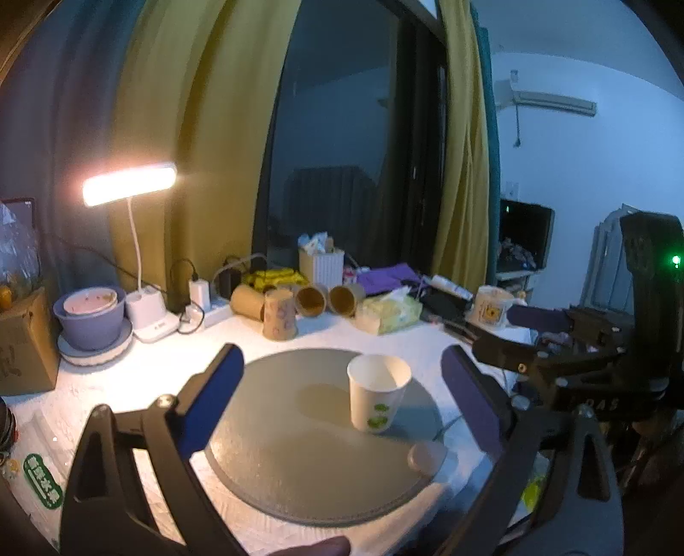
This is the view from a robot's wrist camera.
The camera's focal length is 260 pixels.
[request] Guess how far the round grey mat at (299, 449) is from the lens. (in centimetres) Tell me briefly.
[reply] Looks like 24.5 cm.
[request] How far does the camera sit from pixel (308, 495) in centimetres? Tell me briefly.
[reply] It's 18.9 cm away.
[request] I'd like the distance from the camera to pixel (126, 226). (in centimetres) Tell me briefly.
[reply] I'd estimate 36.2 cm.
